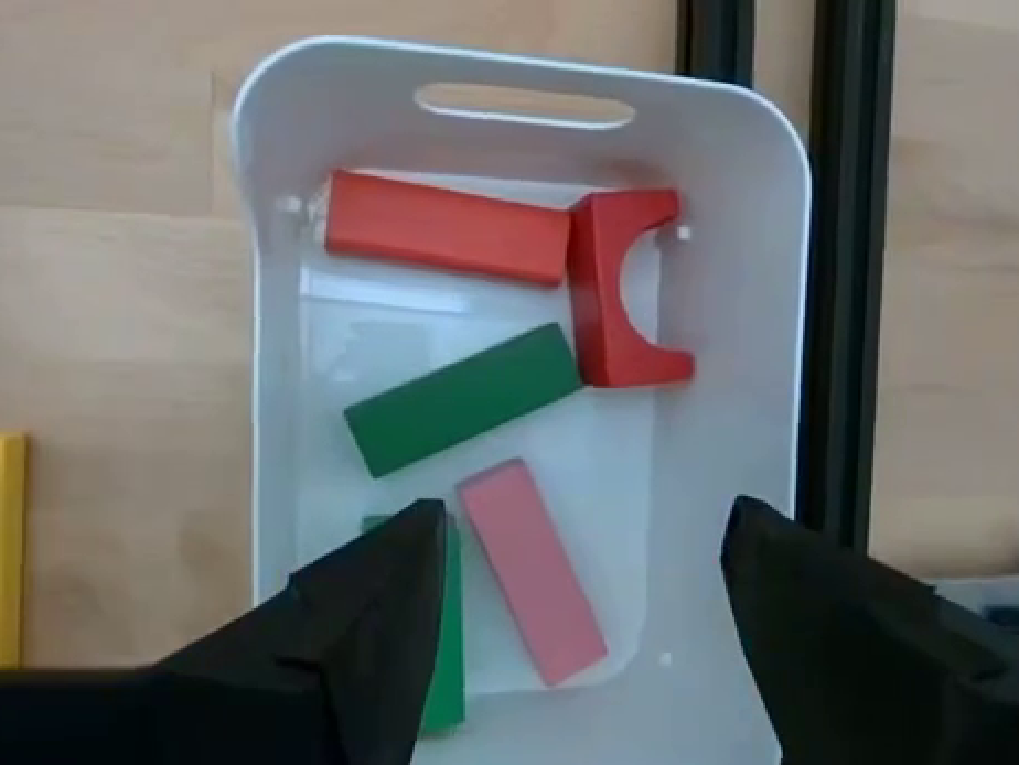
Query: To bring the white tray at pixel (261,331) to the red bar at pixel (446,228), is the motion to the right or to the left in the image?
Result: right
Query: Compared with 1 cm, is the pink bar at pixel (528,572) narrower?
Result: No.
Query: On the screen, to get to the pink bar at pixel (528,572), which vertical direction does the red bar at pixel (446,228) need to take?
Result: down
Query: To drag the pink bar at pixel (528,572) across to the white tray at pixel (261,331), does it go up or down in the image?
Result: up
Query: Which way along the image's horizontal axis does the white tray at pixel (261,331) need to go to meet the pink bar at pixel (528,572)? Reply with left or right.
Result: right
